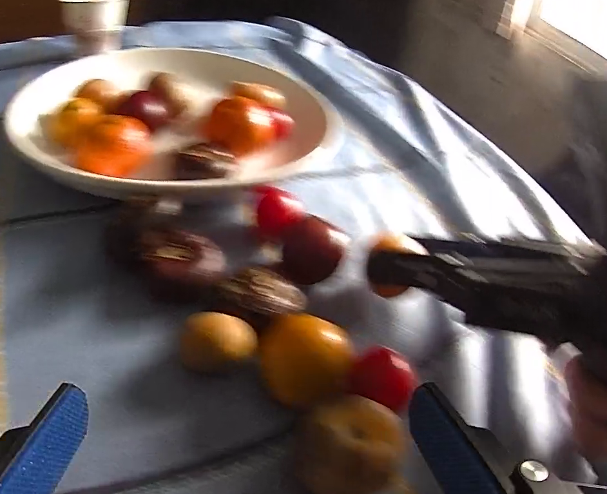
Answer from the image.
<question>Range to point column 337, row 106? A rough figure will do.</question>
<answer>424 mm</answer>
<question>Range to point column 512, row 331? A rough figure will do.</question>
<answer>130 mm</answer>
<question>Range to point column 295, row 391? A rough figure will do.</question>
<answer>151 mm</answer>
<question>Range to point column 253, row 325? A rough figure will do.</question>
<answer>175 mm</answer>
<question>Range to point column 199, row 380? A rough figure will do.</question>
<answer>162 mm</answer>
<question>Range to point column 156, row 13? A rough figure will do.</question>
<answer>1065 mm</answer>
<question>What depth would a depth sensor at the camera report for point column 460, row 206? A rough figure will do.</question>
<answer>319 mm</answer>
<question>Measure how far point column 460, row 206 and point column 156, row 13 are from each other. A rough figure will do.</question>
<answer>1195 mm</answer>
